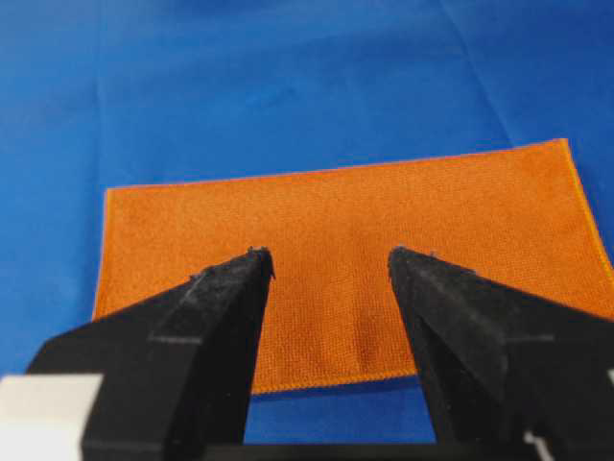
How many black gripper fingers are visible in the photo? Two black gripper fingers are visible.
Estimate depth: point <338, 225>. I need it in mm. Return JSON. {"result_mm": 371}
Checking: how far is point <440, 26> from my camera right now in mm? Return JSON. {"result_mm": 490}
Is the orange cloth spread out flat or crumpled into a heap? The orange cloth is spread out flat.
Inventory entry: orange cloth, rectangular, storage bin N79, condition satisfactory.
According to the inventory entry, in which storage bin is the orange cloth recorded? Bin N79
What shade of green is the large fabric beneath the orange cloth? It is blue, not green.
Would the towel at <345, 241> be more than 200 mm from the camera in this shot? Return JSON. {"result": true}
